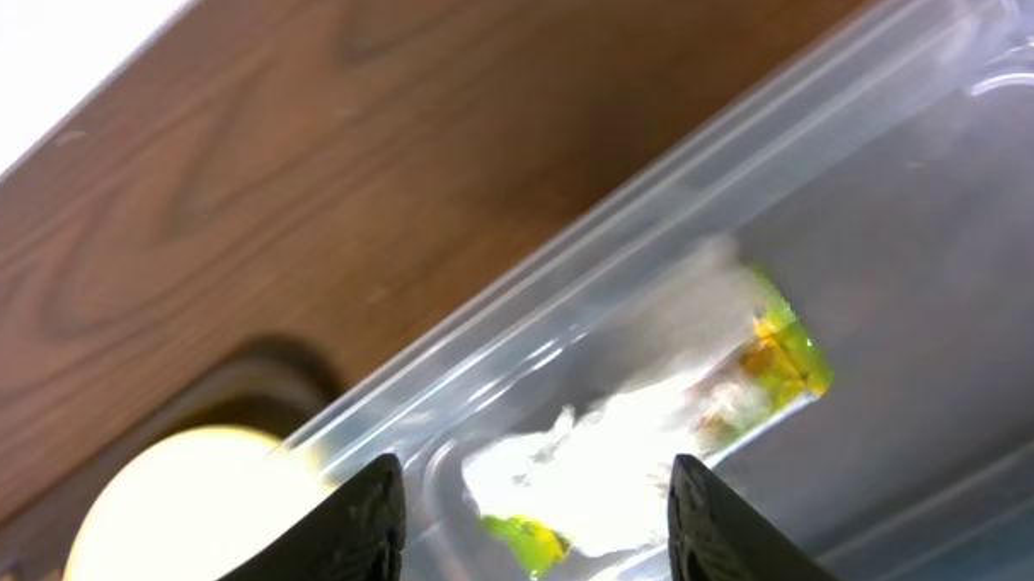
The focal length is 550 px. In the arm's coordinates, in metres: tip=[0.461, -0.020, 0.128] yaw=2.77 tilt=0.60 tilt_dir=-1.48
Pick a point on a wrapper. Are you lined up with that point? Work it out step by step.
Wrapper: at (646, 448)
Where the gripper would land if it went straight down: (625, 424)
Offset right in the picture ≈ 0.008 m
Offset up in the picture ≈ -0.009 m
Picture right, in the arm's axes = (cos(yaw), sin(yaw)) = (cos(2.77), sin(2.77)) = (-0.932, 0.363)
Picture up, in the arm's axes = (-sin(yaw), cos(yaw)) = (-0.363, -0.932)
Move = offset right · picture right + offset up · picture up = 0.008 · (-0.932, 0.363) + (-0.009) · (-0.363, -0.932) = (-0.004, 0.011) m
Goal = tip + move = (0.461, -0.020) + (-0.004, 0.011) = (0.457, -0.009) m
Length of the move = √((-0.004)² + 0.011²) = 0.012 m
Lined up (within 0.02 m)? 0.012 < 0.02, so yes
